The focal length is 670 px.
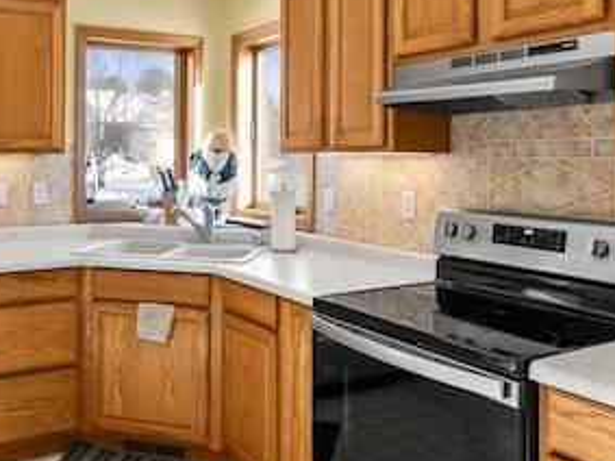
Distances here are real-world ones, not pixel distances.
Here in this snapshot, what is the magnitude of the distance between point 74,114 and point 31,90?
0.54m

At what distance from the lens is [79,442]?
319 centimetres

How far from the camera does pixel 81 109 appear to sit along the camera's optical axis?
3626 mm

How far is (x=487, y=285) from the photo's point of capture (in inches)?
96.2

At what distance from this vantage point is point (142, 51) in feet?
12.8

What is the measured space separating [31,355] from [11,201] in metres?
0.95

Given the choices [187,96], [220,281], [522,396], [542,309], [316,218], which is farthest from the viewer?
[187,96]

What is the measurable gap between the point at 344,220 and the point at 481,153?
83 centimetres

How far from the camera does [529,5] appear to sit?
6.86 ft

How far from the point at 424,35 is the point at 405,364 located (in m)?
1.15

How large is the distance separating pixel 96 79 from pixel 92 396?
5.93 ft

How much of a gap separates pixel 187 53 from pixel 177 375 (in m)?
2.04

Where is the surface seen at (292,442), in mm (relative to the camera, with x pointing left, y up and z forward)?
(73, -761, 2577)

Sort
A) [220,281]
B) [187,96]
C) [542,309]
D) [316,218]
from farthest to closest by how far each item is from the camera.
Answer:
[187,96], [316,218], [220,281], [542,309]

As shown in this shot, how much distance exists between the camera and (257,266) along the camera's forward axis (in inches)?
115

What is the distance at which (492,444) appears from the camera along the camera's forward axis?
70.2 inches

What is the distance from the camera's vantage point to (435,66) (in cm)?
236

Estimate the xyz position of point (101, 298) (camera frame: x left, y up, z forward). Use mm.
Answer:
(950, -309, 3015)

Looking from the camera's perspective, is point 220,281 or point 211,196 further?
point 211,196

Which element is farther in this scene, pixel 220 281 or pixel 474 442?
pixel 220 281

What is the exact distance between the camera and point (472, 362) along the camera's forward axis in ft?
5.87

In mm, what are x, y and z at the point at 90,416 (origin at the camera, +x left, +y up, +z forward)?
(1013, -850, 3099)

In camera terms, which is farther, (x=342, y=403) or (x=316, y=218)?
(x=316, y=218)
